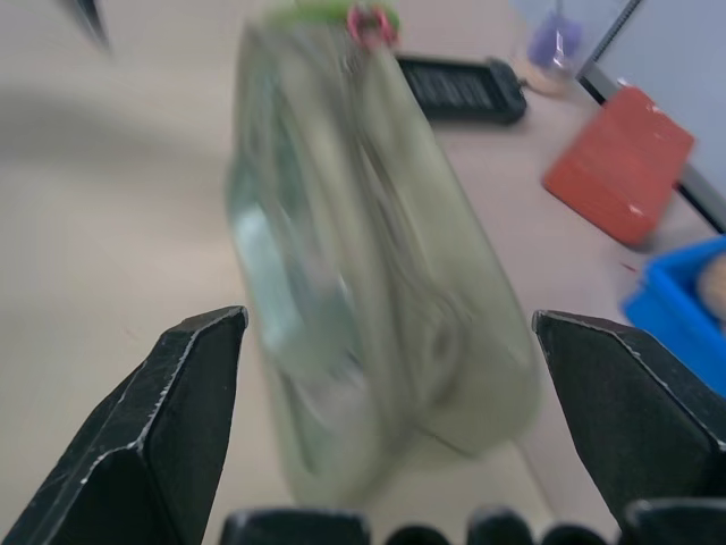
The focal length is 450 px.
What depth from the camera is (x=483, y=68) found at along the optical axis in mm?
545

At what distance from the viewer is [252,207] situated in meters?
0.276

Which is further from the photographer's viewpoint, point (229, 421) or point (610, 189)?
point (610, 189)

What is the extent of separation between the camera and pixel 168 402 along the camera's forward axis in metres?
0.062

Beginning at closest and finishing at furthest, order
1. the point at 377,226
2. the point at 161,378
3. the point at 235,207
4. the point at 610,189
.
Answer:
1. the point at 161,378
2. the point at 377,226
3. the point at 235,207
4. the point at 610,189

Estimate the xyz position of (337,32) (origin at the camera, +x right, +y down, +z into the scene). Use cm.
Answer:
(-1.1, -12.3, 23.0)

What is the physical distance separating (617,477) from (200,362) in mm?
72

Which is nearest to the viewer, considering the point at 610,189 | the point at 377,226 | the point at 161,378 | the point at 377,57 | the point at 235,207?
the point at 161,378

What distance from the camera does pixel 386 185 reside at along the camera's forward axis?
0.196m

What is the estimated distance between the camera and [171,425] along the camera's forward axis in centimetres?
6.3

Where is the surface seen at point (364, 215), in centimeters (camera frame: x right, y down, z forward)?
(0.2, -2.2, 17.0)

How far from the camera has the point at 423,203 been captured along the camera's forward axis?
0.194m

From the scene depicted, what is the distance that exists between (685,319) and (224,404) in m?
0.377

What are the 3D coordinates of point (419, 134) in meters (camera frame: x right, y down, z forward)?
(0.028, -0.064, 0.209)

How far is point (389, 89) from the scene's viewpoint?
22.1cm

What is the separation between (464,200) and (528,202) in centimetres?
30.1

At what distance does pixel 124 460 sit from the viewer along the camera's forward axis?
0.056 metres

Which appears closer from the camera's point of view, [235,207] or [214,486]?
[214,486]

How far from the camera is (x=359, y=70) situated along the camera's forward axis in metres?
0.226

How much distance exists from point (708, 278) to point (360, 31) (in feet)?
1.240

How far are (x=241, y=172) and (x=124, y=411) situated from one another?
0.245m

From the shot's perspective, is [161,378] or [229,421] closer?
[161,378]

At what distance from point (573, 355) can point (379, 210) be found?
0.109 meters
